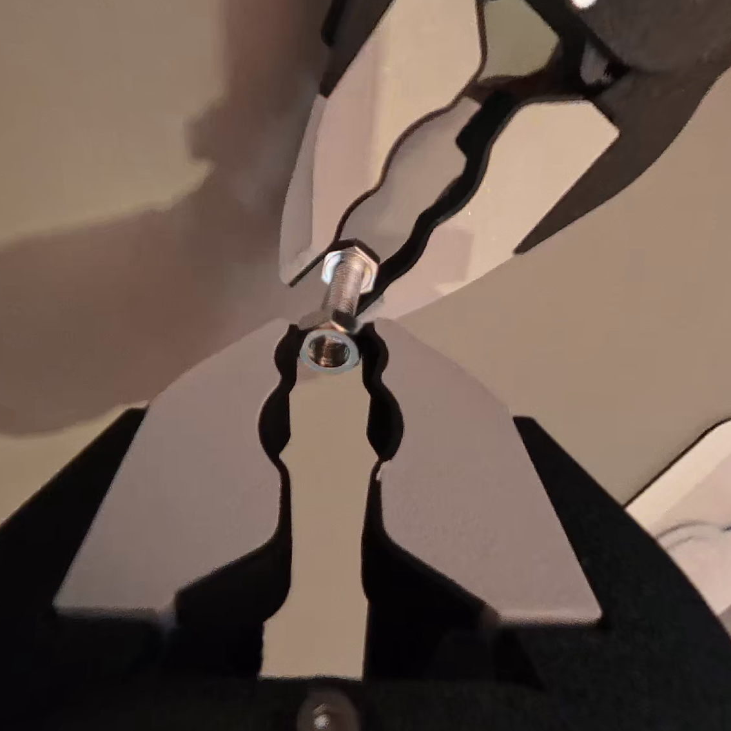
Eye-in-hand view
**Question:** depth of the spot at (111, 565)
Answer in a sentence.
**Answer:** Along the camera's viewing axis, the spot at (111, 565) is 0.065 metres out.

**Question:** Which of the spot at (140, 615) and the spot at (537, 451) is at the greater distance from the camera? Answer in a sentence.
**Answer:** Comparing the spot at (140, 615) with the spot at (537, 451), the object at greater depth is the spot at (537, 451).

**Question:** Estimate the camera's range to the spot at (557, 525). Answer in a sentence.
**Answer:** As far as I can tell, the spot at (557, 525) is 0.076 metres from the camera.

